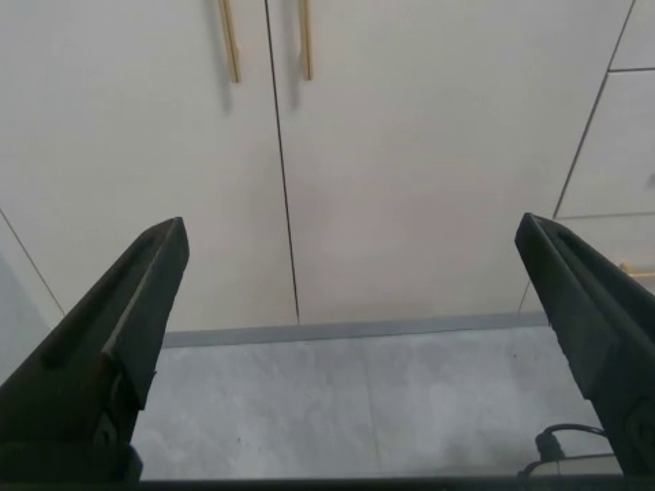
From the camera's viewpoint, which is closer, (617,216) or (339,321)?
(617,216)

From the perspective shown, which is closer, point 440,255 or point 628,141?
point 628,141

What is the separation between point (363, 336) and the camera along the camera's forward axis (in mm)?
935

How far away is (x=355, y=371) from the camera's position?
0.871 meters

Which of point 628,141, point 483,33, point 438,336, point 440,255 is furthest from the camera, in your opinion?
point 438,336

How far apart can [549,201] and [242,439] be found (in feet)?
2.087

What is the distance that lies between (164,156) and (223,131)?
0.087 m

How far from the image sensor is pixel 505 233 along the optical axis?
0.704 metres

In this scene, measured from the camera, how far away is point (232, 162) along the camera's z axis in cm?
59.1

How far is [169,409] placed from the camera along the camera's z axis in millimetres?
813

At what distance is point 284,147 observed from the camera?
58.4cm

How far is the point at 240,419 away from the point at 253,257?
0.313 metres

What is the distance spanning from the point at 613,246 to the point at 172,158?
0.699 m

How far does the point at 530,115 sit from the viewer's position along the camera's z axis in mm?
575

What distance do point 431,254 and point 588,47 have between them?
0.347 metres

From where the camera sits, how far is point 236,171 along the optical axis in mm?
600

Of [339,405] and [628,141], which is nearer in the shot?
[628,141]

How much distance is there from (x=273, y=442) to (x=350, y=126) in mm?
543

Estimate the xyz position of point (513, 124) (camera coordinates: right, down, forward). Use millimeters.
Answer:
(243, -157, 582)

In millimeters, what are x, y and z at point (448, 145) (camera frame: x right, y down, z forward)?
(161, -133, 596)

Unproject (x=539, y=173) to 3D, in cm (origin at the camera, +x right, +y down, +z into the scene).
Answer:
(30.1, -10.1, 63.3)

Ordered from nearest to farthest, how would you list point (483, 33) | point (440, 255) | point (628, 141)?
point (483, 33) < point (628, 141) < point (440, 255)

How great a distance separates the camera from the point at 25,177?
1.914 ft
